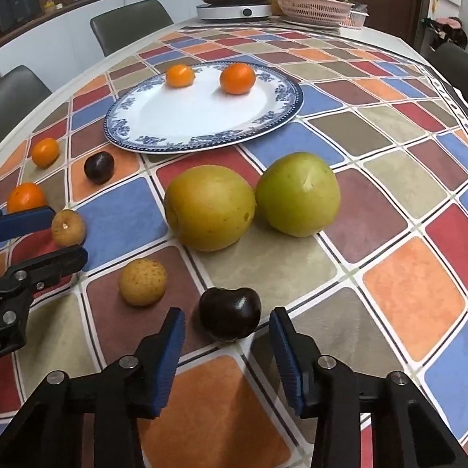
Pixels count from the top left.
The vector from the dark fruit at x=231, y=314 to the smoother orange at x=238, y=77 has a length of 0.241 m.
Edge to edge, the dark fruit at x=231, y=314 spans 0.029 m.
In this image, the depth of the smoother orange at x=238, y=77 is roughly 0.229 m.
